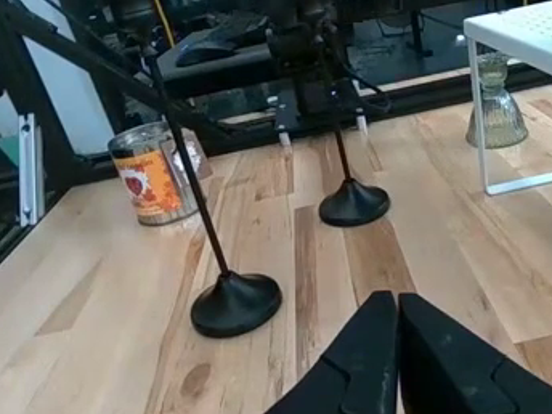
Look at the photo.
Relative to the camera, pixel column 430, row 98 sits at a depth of 717 mm.
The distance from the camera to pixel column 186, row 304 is 435 mm.
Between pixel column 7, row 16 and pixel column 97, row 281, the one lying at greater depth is pixel column 7, row 16.
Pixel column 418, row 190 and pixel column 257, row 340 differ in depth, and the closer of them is pixel column 257, row 340.
